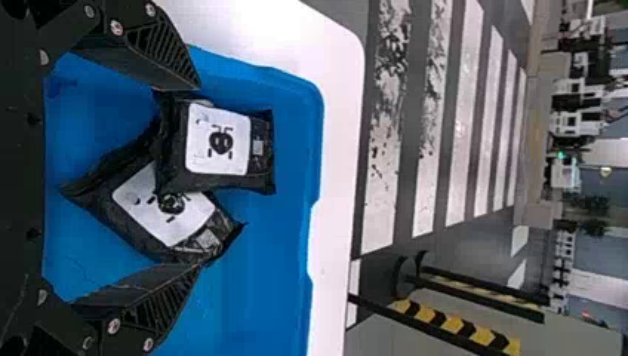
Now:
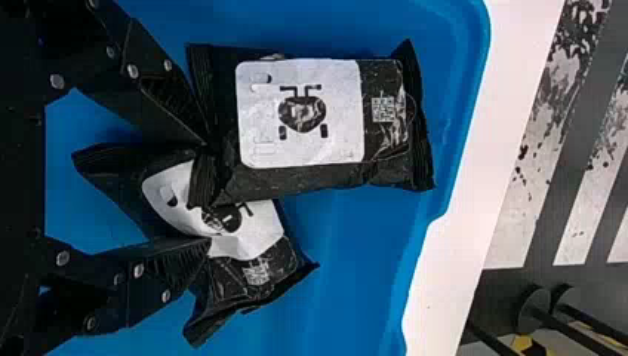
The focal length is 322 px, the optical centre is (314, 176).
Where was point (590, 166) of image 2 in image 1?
[421, 156]
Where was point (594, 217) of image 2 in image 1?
[431, 193]
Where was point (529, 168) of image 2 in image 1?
[381, 164]
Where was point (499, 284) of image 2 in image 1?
[377, 262]
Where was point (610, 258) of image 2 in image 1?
[447, 222]
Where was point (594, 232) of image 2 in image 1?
[433, 205]
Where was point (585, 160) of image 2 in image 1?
[417, 152]
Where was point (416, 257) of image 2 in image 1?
[308, 228]
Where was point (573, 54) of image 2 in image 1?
[394, 73]
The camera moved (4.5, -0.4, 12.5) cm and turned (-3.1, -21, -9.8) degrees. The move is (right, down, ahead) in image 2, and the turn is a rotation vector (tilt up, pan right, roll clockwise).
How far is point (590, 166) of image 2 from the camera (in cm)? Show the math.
Match in image 1: (421, 156)
Lens distortion: small
Without the rotation = (421, 156) rotated by (3.1, 21, 9.8) degrees = (583, 166)
Shift in x = 583 - 590 = -7 px, too small to triangulate
Depth ~ 191.3 cm
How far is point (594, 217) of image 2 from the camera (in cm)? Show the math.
Match in image 1: (431, 193)
Lens distortion: small
Without the rotation = (431, 193) rotated by (3.1, 21, 9.8) degrees = (587, 214)
Shift in x = 587 - 594 = -7 px, too small to triangulate
Depth ~ 209.4 cm
